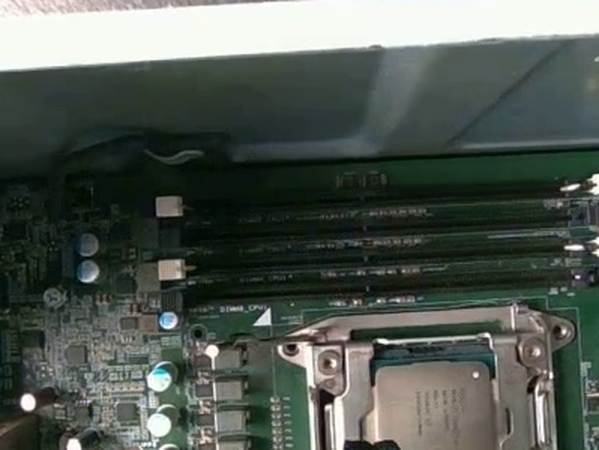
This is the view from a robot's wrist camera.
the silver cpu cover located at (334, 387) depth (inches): 8
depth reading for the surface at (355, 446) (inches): 6
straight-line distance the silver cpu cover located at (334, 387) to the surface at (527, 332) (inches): 3
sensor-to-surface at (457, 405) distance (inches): 8
